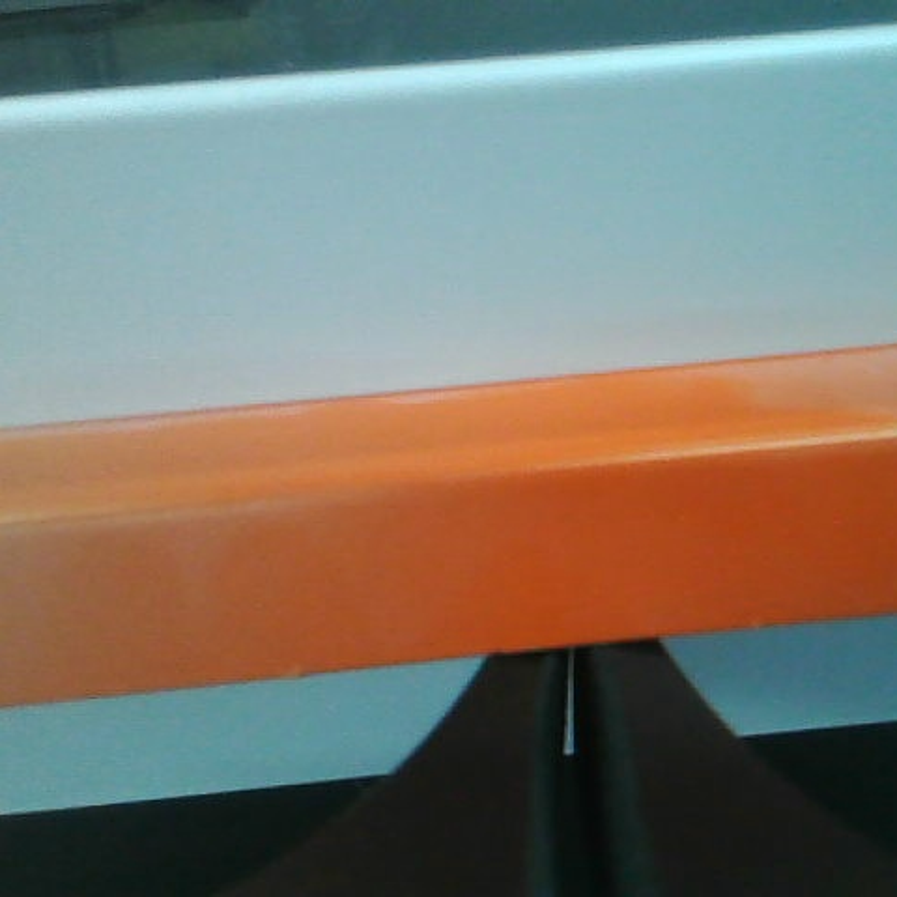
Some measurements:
> fingers to the orange bar at pixel [309, 537] how far
Answer in a sentence.
That's about 42mm.
